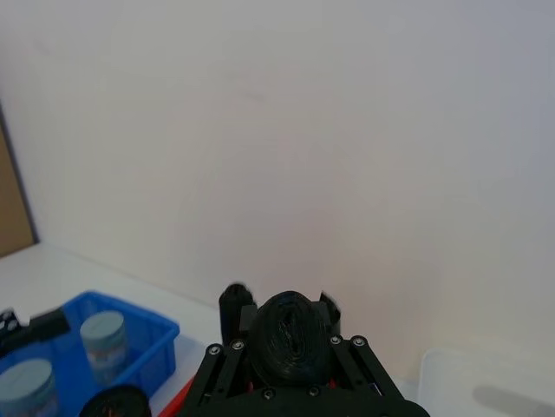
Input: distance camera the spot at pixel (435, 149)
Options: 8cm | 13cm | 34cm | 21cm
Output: 34cm
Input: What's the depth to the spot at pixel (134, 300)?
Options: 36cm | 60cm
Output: 60cm
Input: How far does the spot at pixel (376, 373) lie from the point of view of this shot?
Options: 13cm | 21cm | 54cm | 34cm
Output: 13cm
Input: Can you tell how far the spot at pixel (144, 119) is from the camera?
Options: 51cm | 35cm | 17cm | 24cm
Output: 51cm
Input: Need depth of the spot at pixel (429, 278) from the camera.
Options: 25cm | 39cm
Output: 39cm
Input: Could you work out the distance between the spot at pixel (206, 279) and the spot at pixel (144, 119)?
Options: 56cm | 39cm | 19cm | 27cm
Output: 27cm
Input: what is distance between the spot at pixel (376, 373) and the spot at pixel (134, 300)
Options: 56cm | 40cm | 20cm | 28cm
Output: 56cm
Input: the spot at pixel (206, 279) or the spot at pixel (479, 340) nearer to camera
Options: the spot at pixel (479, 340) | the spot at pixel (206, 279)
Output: the spot at pixel (479, 340)
